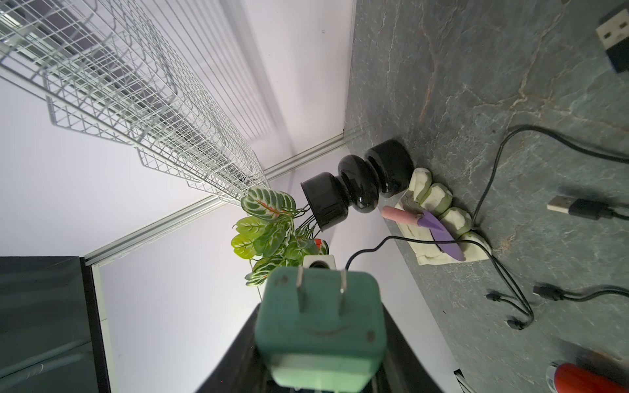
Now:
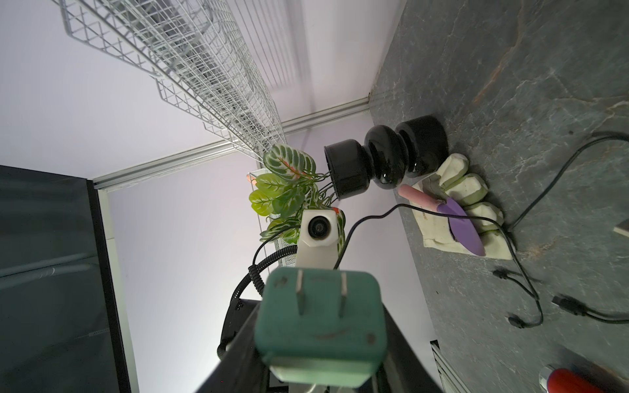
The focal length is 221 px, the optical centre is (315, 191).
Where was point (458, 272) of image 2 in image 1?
[455, 284]
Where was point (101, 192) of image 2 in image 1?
[94, 268]
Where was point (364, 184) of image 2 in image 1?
[343, 211]
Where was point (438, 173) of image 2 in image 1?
[411, 189]
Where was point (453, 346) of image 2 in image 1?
[475, 371]
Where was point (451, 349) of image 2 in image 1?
[474, 374]
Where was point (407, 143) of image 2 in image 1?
[375, 167]
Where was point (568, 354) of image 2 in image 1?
[568, 347]
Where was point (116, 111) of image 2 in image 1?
[105, 184]
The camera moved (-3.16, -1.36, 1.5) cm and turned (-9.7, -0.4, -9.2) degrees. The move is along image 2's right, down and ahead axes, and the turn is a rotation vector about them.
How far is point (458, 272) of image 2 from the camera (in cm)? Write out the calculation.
Same point in image 1: (455, 284)
Lens distortion: small
Without the rotation = (455, 284) rotated by (9.7, 0.4, 9.2) degrees = (436, 263)
Shift in x = 436 - 458 = -22 px
Pixels from centre = 436 - 315 = 121 px
Depth = (focal length * move right - pixels from centre * move ahead) / shift = (221 * (-3.16) - 121 * 1.5) / (-22) = (-698.36 - 181.5) / (-22) = -879.86 / (-22) = 40.0 cm
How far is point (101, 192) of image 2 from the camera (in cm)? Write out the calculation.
Same point in image 1: (94, 268)
Lens distortion: small
Without the rotation = (94, 268) rotated by (9.7, 0.4, 9.2) degrees = (97, 194)
Shift in x = 97 - 101 = -4 px, too small to triangulate
Depth by eye ≈ 79.5 cm
